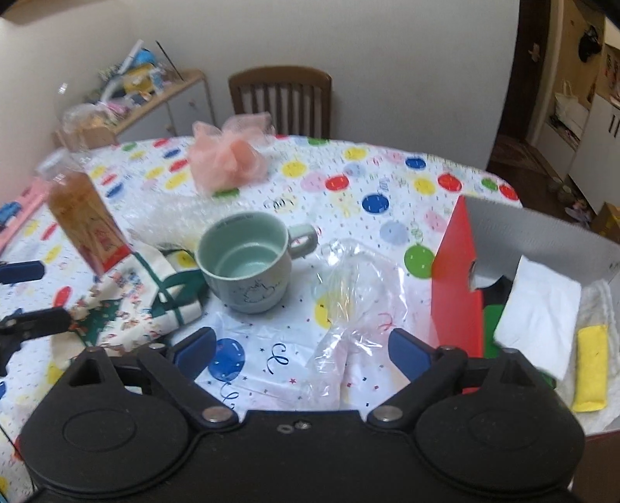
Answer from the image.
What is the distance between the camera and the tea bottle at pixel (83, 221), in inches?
It's roughly 10.0in from the lens.
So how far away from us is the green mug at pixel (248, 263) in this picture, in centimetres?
The depth is 31.2cm.
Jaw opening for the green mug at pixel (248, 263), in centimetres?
Looks like 9.3cm.
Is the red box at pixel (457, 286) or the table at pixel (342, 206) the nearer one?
The red box is the nearer one.
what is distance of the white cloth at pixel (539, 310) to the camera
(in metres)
About 0.195m from the camera.
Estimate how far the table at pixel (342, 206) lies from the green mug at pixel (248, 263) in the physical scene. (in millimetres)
It's about 160mm.
